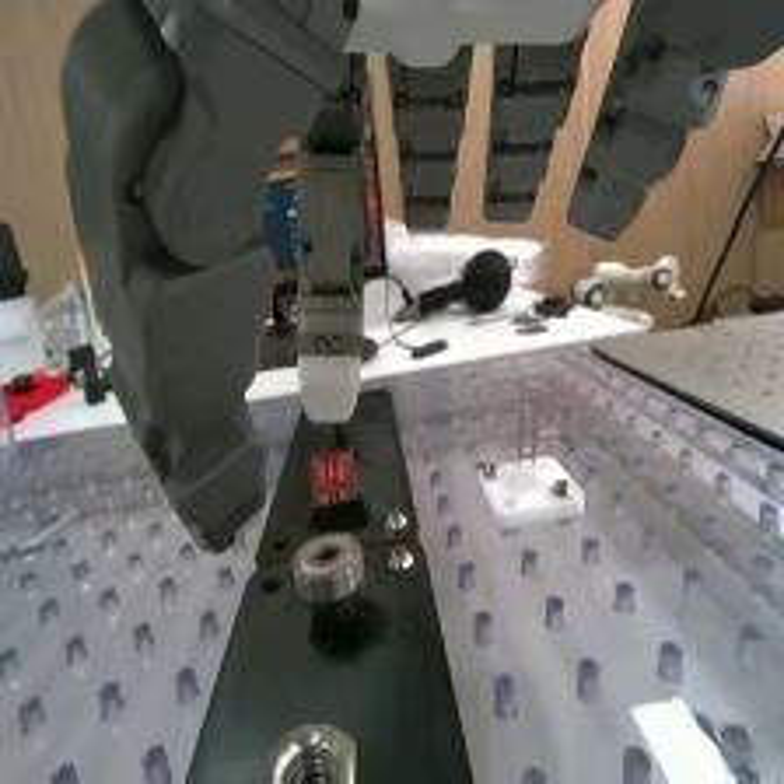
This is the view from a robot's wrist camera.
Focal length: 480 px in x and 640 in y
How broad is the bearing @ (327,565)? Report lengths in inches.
0.9 inches
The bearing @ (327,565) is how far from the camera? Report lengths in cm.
15.2 centimetres
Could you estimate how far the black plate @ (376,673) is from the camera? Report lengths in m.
0.134 metres
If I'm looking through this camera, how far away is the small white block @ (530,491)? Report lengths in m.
0.211 metres
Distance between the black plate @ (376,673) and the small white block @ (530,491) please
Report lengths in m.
0.104 metres
